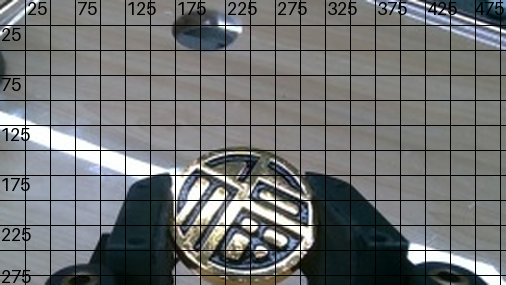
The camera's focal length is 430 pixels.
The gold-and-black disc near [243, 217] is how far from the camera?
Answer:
9.0 centimetres
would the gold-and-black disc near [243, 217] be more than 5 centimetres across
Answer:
nope
